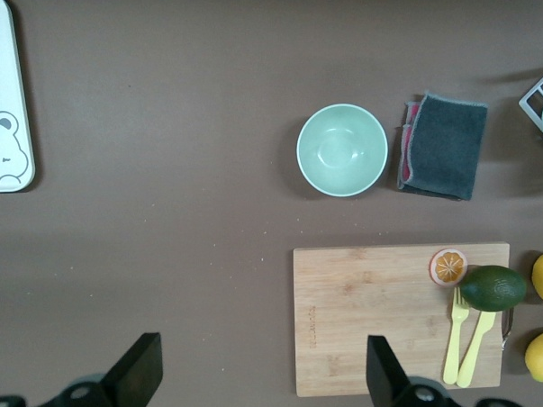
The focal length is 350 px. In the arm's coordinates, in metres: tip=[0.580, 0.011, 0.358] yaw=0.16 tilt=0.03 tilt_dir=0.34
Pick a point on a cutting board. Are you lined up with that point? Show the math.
Cutting board: at (355, 292)
Where the gripper would land: (274, 230)
Error right in the picture ≈ 0.119 m
Error up in the picture ≈ -0.094 m
Picture right, in the arm's axes = (cos(yaw), sin(yaw)) = (cos(0.16), sin(0.16)) = (0.987, 0.159)
Picture up, in the arm's axes = (-sin(yaw), cos(yaw)) = (-0.159, 0.987)
Move = error right × picture right + error up × picture up = 0.119 × (0.987, 0.159) + (-0.094) × (-0.159, 0.987) = (0.132, -0.074) m
Target = tip + move = (0.580, 0.011) + (0.132, -0.074) = (0.712, -0.063) m
Length of the move = √(0.132² + (-0.074)²) = 0.151 m
Lined up (within 0.02 m)? 0.151 ≥ 0.02, so no
